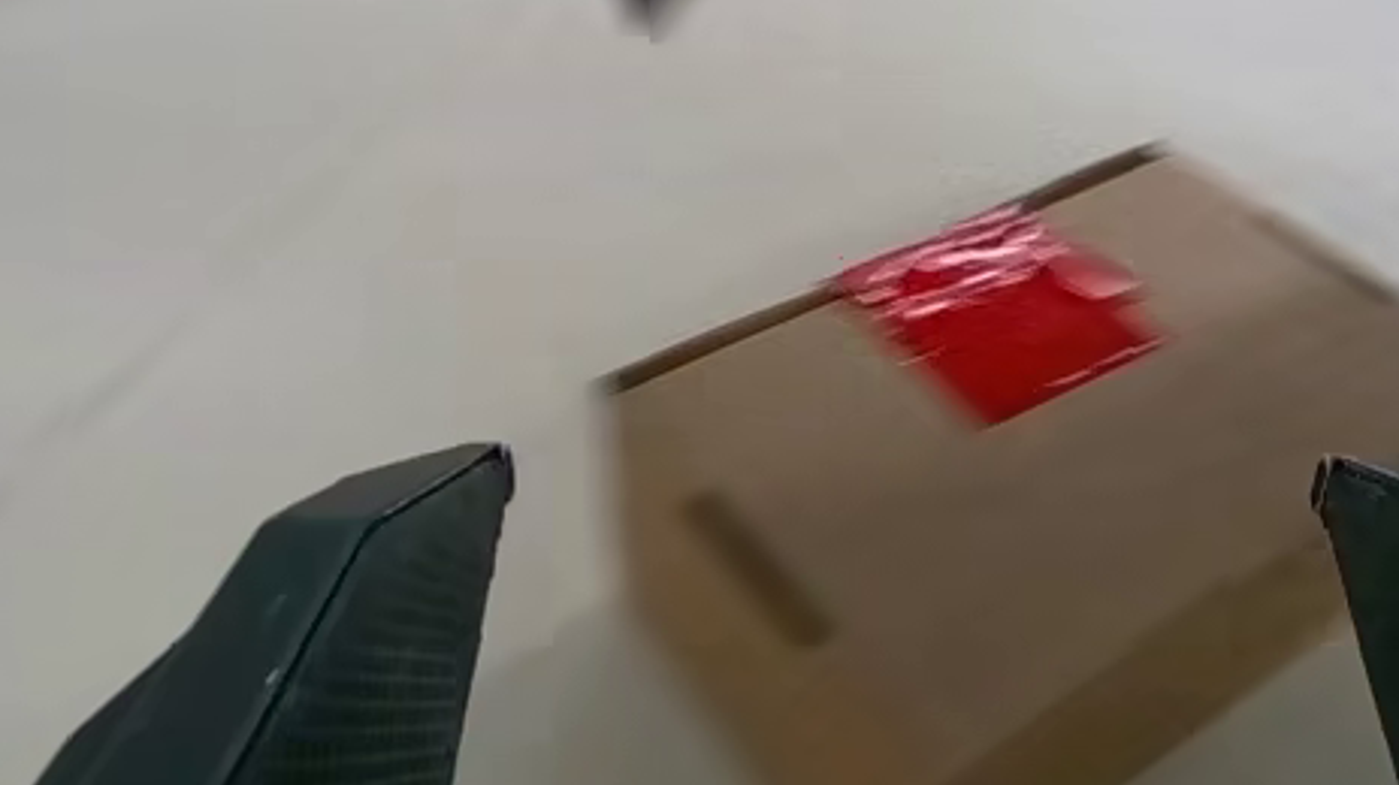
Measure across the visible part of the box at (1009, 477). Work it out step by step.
Real span ≈ 13.6 cm
Edges: (708, 704), (1316, 246)
Apparent span = √((1316 − 708)² + (704 − 246)²) = 761 px
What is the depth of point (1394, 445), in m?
0.18
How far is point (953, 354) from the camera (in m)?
0.19
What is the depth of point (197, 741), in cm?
5.9
